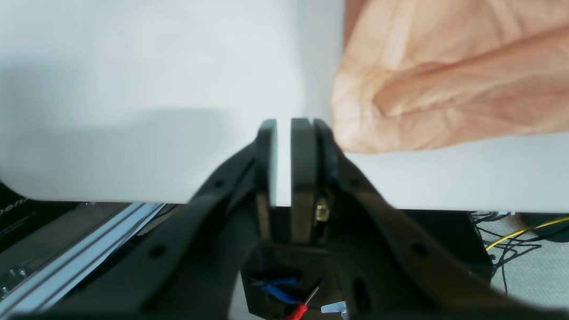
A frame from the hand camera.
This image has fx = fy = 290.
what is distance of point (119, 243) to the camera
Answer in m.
0.540
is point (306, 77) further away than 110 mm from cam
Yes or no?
Yes
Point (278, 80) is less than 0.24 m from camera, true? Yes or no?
Yes
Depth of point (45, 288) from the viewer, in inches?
16.7
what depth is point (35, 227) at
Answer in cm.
115.8
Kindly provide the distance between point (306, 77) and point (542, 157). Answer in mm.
121
